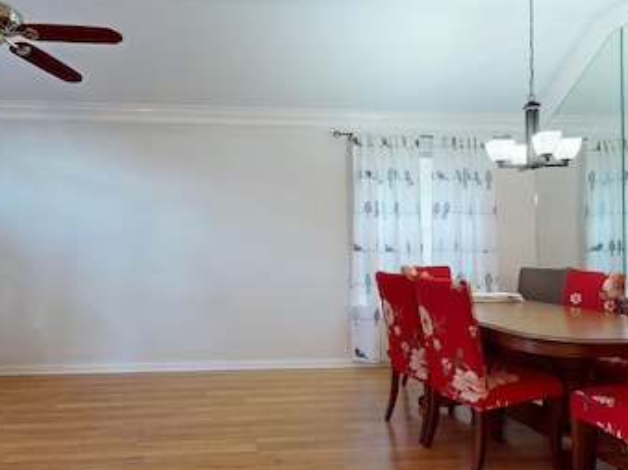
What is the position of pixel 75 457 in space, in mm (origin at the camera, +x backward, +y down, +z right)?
(-2425, 1179, -1266)

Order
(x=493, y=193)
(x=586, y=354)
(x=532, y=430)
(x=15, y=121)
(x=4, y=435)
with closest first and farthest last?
1. (x=586, y=354)
2. (x=4, y=435)
3. (x=532, y=430)
4. (x=15, y=121)
5. (x=493, y=193)

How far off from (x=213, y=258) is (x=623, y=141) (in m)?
3.49

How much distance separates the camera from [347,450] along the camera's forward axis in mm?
2731

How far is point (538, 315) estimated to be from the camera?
9.56ft

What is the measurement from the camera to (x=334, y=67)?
13.6ft

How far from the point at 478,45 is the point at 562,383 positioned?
274 cm

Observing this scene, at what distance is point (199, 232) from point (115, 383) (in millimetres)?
1474

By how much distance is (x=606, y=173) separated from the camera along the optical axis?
458cm

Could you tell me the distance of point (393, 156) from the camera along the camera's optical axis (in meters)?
4.68

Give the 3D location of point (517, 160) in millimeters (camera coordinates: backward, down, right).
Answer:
(-3357, -476, 1257)

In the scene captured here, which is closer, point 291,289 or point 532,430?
point 532,430

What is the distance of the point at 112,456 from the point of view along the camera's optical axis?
2476 mm

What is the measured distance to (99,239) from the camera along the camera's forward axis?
414 cm

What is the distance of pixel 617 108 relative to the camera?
4386 millimetres

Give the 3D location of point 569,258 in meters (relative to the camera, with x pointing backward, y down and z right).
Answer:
(-4.88, 0.21, 2.27)

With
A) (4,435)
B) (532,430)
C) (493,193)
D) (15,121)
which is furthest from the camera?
(493,193)

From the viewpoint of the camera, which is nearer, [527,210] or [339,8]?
[339,8]

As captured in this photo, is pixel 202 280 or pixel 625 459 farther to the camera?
pixel 202 280

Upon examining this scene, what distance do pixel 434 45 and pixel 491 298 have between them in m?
2.05

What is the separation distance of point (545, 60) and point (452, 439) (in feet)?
10.6

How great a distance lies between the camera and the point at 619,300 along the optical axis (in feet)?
10.4

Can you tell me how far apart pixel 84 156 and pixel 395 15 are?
9.21 feet
